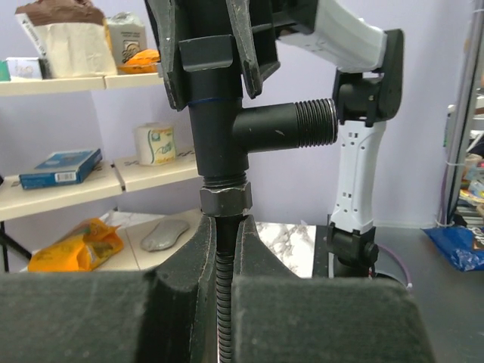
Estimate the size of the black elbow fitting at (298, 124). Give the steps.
True size ~ 4.3 cm
Edge pixels: (233, 133), (337, 120)
Size in pixels = sqrt((337 - 233)**2 + (133 - 120)**2) = 105 px
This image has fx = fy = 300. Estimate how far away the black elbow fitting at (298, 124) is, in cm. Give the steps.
Depth = focal length * true size / size in pixels = 300 * 4.3 / 105 = 12.3 cm
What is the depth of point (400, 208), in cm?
82.4
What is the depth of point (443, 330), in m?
0.491
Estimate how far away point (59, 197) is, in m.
0.544
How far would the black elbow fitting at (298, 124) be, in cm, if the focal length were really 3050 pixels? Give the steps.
Depth = focal length * true size / size in pixels = 3050 * 4.3 / 105 = 124.9 cm
